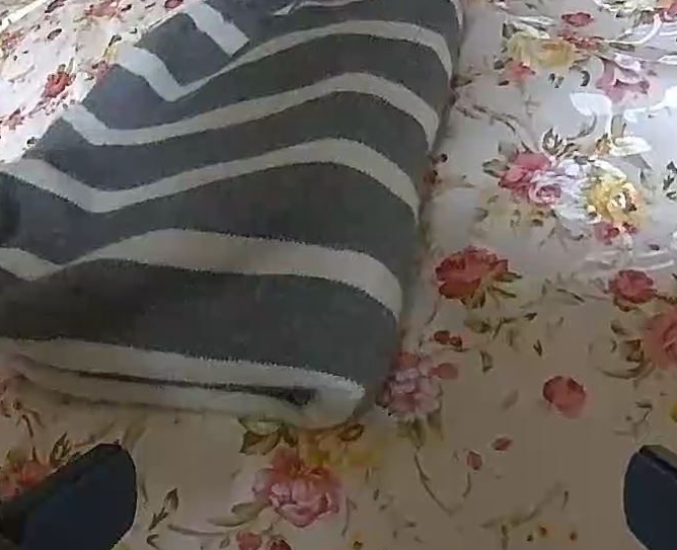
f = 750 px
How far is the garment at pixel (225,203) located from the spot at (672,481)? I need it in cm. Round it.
About 15 centimetres.
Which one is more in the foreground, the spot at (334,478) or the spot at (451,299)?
The spot at (334,478).
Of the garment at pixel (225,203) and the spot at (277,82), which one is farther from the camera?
The spot at (277,82).
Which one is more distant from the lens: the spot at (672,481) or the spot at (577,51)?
The spot at (577,51).
